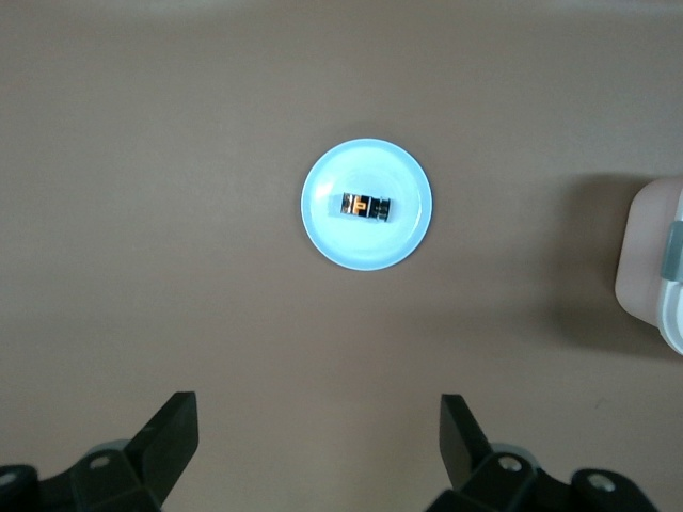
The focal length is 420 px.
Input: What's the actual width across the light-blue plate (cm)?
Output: 18.7 cm.
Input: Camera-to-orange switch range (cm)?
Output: 57.2 cm.
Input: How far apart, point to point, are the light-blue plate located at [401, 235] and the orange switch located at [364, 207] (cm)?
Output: 7.1 cm.
